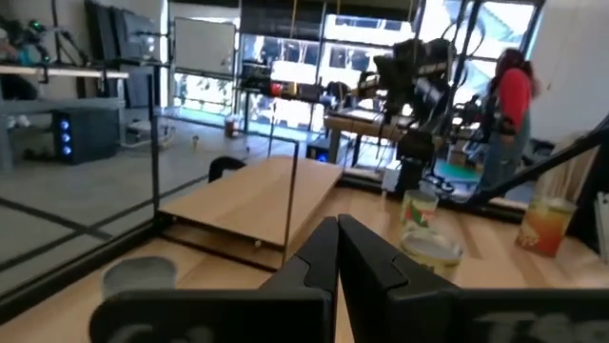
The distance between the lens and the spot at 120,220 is 2.114 meters.
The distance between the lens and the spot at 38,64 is 2.713 meters.
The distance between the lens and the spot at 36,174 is 2.660 meters.
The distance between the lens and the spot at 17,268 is 1.540 meters.
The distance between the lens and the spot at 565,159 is 0.631 meters.
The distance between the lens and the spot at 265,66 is 4.305 meters.
